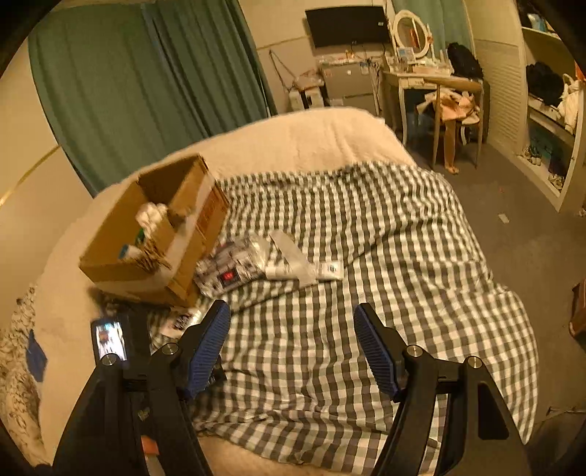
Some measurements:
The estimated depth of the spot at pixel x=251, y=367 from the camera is 25 cm.
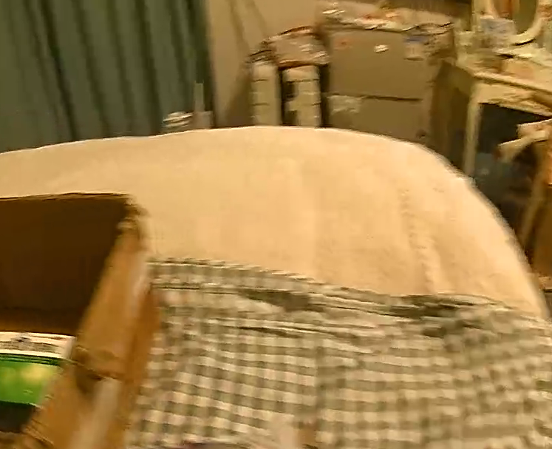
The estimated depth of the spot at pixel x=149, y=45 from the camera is 215 cm.
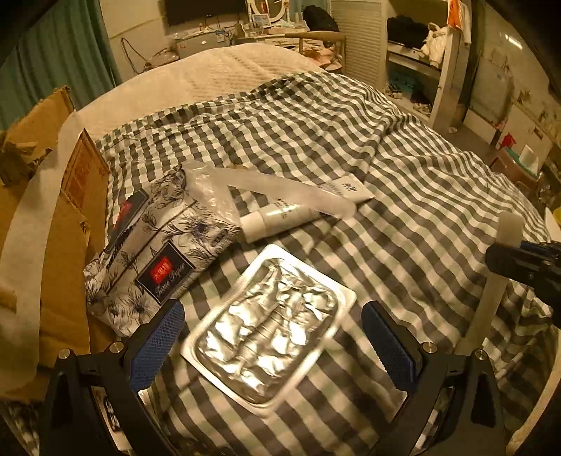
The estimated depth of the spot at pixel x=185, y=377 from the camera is 10 cm.
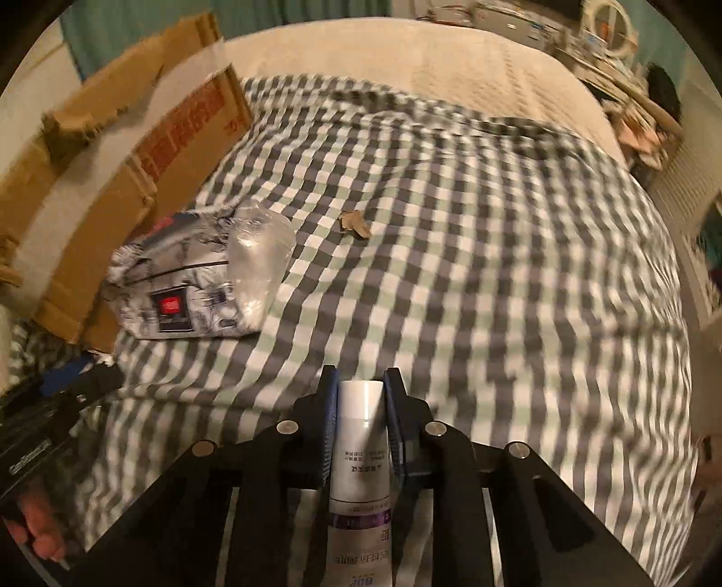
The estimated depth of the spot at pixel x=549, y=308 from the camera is 13 cm.
